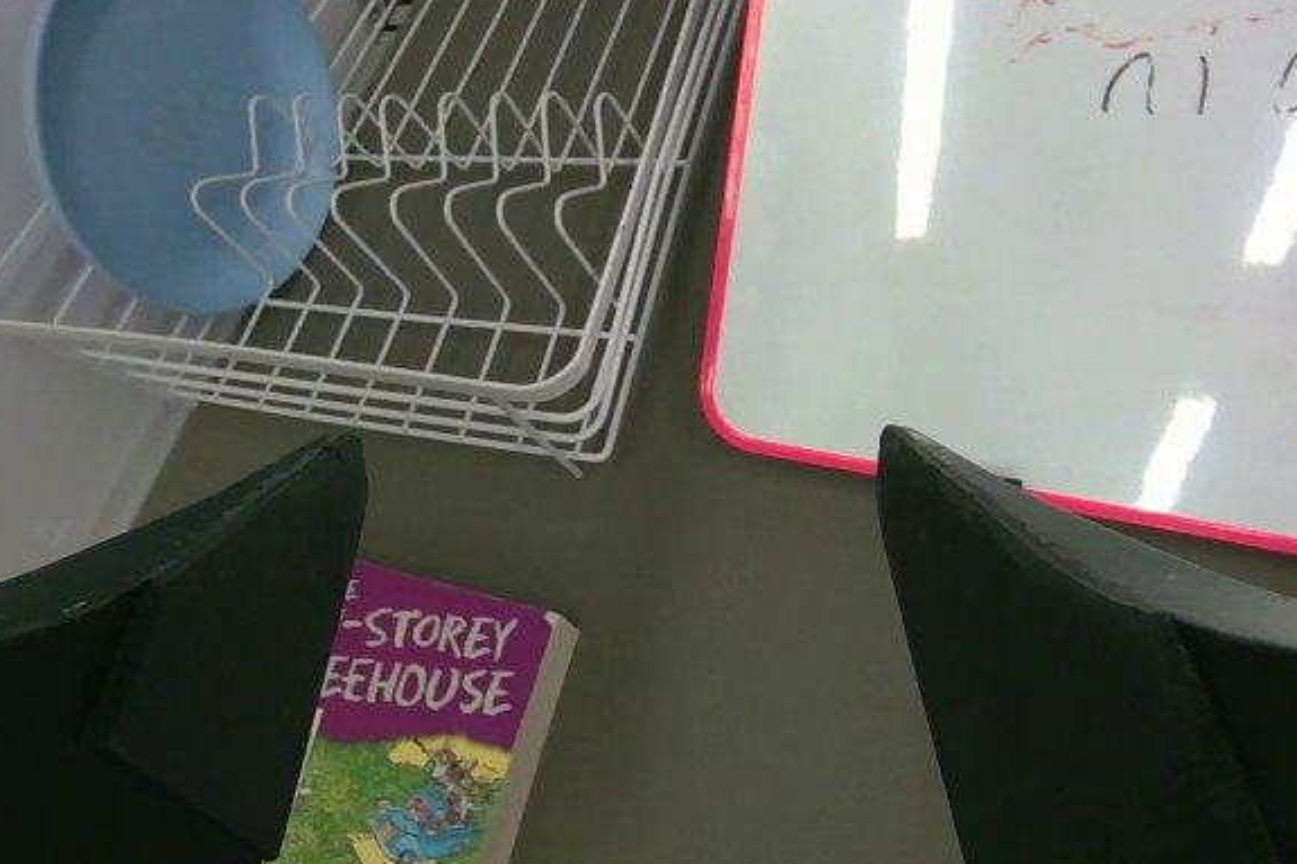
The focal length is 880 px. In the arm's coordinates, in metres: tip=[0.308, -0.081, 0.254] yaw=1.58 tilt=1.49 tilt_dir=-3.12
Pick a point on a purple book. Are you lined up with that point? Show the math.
Purple book: at (447, 675)
Spot straight below the gripper: (734, 733)
Error right in the image ≈ -0.110 m
Error up in the image ≈ 0.020 m
Image right, in the arm's axes = (cos(yaw), sin(yaw)) = (cos(1.58), sin(1.58)) = (-0.009, 1.000)
Image up, in the arm's axes = (-sin(yaw), cos(yaw)) = (-1.000, -0.009)
Move = error right × image right + error up × image up = -0.110 × (-0.009, 1.000) + 0.020 × (-1.000, -0.009) = (-0.019, -0.110) m
Goal = tip + move = (0.308, -0.081) + (-0.019, -0.110) = (0.289, -0.191) m
Length of the move = √((-0.019)² + (-0.110)²) = 0.112 m
Lined up (within 0.02 m)? 0.112 ≥ 0.02, so no
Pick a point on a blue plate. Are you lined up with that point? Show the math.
Blue plate: at (165, 25)
Spot straight below the gripper: (734, 733)
Error right in the image ≈ -0.253 m
Error up in the image ≈ 0.313 m
Image right, in the arm's axes = (cos(yaw), sin(yaw)) = (cos(1.58), sin(1.58)) = (-0.009, 1.000)
Image up, in the arm's axes = (-sin(yaw), cos(yaw)) = (-1.000, -0.009)
Move = error right × image right + error up × image up = -0.253 × (-0.009, 1.000) + 0.313 × (-1.000, -0.009) = (-0.311, -0.256) m
Goal = tip + move = (0.308, -0.081) + (-0.311, -0.256) = (-0.003, -0.337) m
Length of the move = √((-0.311)² + (-0.256)²) = 0.403 m
Lined up (within 0.02 m)? 0.403 ≥ 0.02, so no
